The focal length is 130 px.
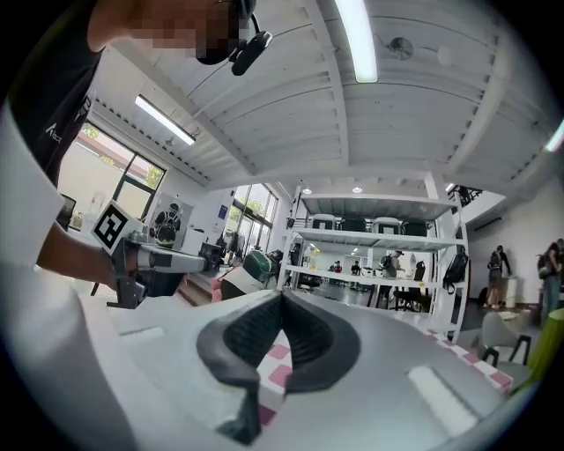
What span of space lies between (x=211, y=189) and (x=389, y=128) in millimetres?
4579

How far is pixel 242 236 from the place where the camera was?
206.58 inches

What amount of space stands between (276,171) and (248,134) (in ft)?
3.113

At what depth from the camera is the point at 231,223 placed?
5176mm

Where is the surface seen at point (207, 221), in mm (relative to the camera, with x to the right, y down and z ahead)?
(-2503, -75, 4035)

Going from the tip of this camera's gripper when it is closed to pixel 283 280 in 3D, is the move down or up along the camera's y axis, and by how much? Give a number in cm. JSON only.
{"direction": "down", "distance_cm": 58.1}

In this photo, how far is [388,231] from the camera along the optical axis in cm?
125.6

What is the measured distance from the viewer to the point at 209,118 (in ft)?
5.712

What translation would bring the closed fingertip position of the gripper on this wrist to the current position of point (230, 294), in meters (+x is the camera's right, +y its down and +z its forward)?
(-0.546, 0.692, 1.134)

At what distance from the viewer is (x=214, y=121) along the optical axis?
5.959 feet

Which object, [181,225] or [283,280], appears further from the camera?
[181,225]

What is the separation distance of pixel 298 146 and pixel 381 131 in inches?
54.75

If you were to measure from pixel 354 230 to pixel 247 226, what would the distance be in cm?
520.2

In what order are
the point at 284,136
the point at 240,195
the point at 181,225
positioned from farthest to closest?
the point at 240,195 → the point at 181,225 → the point at 284,136

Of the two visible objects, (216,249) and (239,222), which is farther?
(239,222)

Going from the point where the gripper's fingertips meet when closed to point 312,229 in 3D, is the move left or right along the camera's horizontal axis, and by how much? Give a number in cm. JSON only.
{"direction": "right", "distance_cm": 33.5}

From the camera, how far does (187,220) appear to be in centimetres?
305.2

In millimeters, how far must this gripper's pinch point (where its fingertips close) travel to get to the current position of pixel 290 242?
1428

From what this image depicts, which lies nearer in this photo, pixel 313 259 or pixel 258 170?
pixel 313 259

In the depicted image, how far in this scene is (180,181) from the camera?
10.302ft

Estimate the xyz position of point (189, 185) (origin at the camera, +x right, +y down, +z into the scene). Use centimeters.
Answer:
(-279.5, -115.2, 341.2)

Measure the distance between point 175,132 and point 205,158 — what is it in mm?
1247

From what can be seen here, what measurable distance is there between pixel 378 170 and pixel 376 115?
2.995 ft

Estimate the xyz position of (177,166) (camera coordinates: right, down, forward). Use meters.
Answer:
(-2.926, -1.603, 2.926)

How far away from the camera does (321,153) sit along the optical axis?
2238 mm

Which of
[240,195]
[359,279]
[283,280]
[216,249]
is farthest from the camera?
[240,195]

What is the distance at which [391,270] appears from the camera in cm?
344.6
